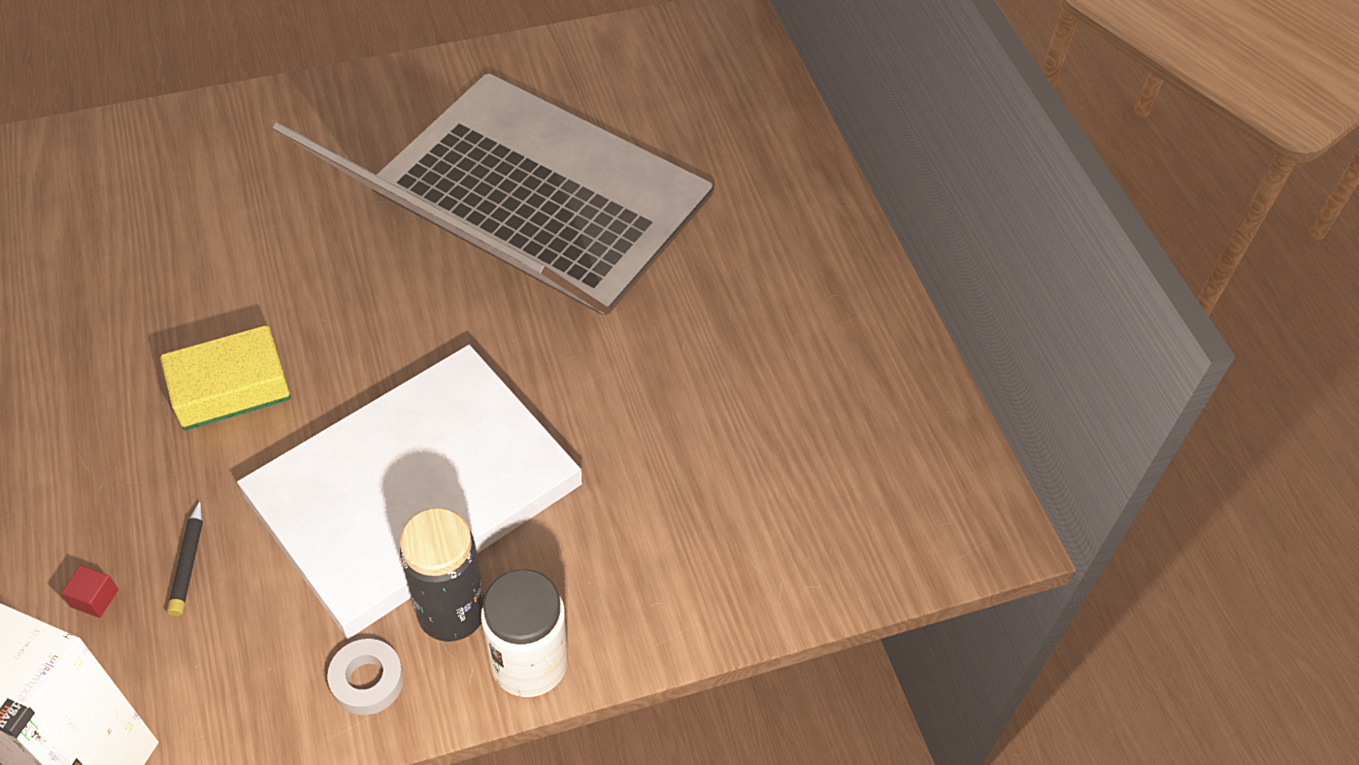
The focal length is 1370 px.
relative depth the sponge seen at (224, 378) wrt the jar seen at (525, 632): 0.2 metres
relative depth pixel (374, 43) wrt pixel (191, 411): 1.2 metres
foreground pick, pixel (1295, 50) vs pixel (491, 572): pixel (491, 572)
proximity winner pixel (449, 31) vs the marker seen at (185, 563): the marker seen at (185, 563)
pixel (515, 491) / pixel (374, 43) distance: 1.5 metres
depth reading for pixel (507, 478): 1.3 metres
